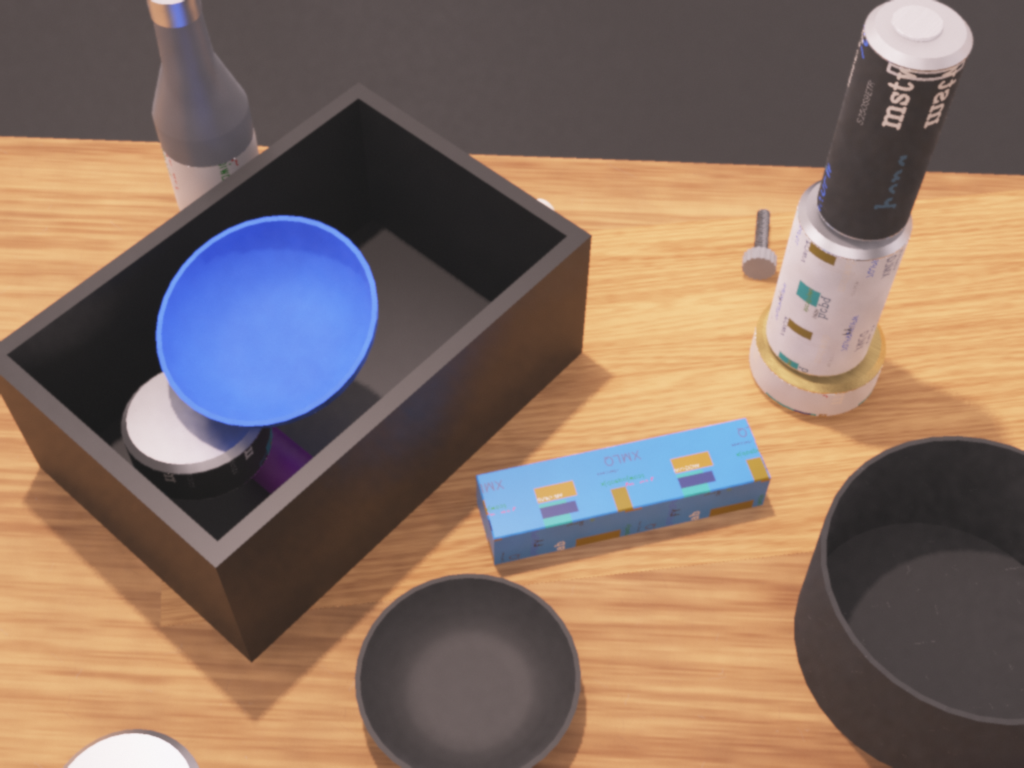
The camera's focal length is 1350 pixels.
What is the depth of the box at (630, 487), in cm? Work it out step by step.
Actual span ≈ 17.6 cm
Edges: (482, 521), (762, 458)
Span in the image = √((762 − 482)² + (521 − 458)²) = 287 px
Depth = focal length × actual span / span in the image = 1350 × 17.6 / 287 = 82.8 cm
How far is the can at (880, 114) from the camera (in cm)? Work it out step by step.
Actual span ≈ 5.2 cm
Edges: (843, 101), (938, 136)
Span in the image = √((938 − 843)² + (136 − 101)²) = 101 px
Depth = focal length × actual span / span in the image = 1350 × 5.2 / 101 = 69.5 cm
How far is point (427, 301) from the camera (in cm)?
93.3
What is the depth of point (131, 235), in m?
0.970
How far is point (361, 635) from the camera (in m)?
0.793
